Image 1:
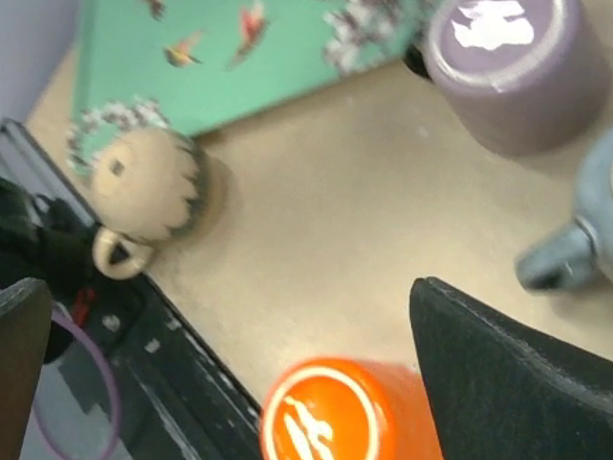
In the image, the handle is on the left.
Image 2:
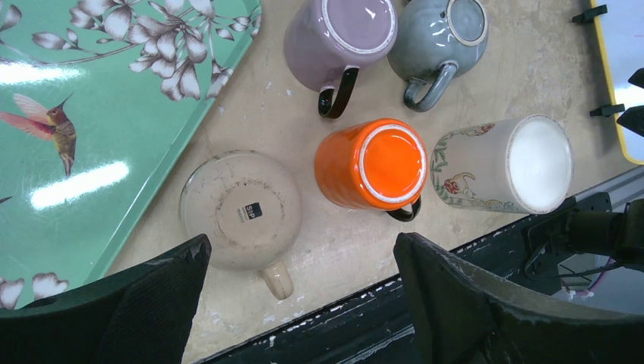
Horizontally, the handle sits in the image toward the right.
